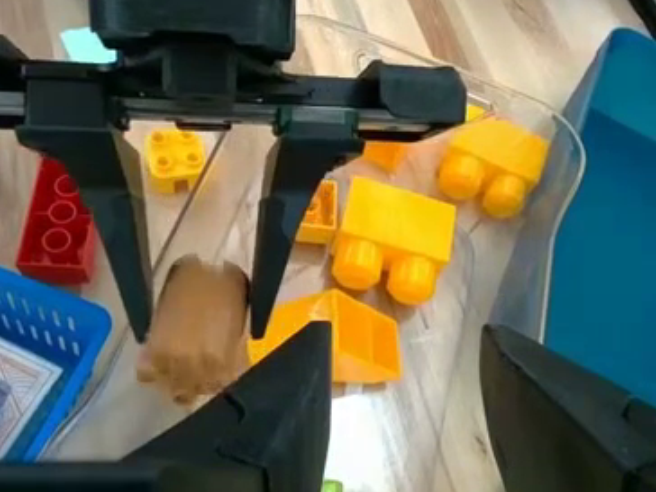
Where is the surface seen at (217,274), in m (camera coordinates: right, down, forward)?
(-0.038, 0.010, 0.205)

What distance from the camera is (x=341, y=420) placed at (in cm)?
30.8

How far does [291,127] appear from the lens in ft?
0.642

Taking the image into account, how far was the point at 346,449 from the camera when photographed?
302 millimetres

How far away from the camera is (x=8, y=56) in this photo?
0.180 m

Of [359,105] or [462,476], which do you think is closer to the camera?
[359,105]

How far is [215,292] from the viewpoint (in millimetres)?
199

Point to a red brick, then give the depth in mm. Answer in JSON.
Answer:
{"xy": [56, 215], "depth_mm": 310}

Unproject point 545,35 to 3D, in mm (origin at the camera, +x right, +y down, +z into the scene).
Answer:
(186, -180, 491)

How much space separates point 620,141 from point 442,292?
0.705 feet

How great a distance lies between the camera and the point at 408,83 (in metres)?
0.196

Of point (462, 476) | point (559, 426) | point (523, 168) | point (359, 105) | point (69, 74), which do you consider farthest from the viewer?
point (523, 168)

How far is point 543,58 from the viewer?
0.476 metres

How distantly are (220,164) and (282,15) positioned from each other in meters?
0.227

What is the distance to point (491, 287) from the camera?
1.193 feet

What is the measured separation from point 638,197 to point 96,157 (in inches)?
15.21

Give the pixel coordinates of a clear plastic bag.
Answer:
(509, 309)

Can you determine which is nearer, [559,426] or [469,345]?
[559,426]

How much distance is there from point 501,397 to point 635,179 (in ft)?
1.330
